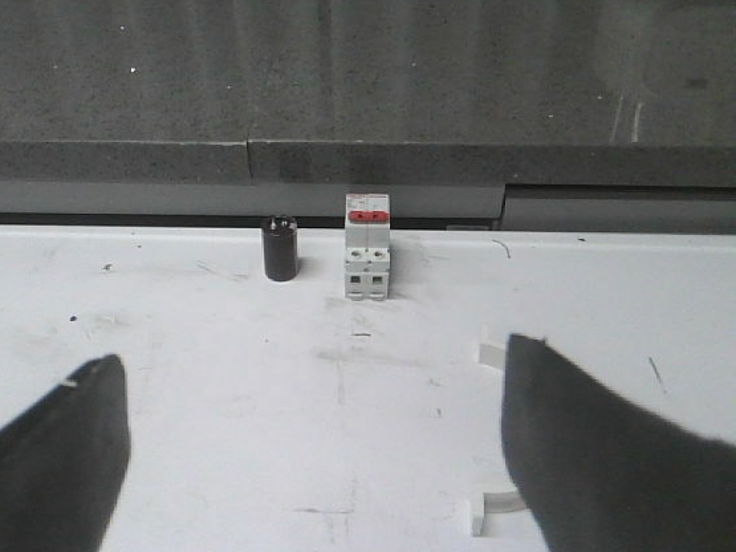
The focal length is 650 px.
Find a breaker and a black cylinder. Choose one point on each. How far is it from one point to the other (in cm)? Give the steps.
Breaker: pixel (369, 216), depth ≈ 50.5 cm
Black cylinder: pixel (280, 227), depth ≈ 52.9 cm
Gap across the image ≈ 7.0 cm
Depth gap = 52.9 - 50.5 = 2.4 cm
Distance = √(gap across the image² + depth gap²) = √(7.0² + 2.4²) = 7.4 cm
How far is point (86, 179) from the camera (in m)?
0.59
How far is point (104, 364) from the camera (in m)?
0.11
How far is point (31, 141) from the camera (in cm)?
57.2
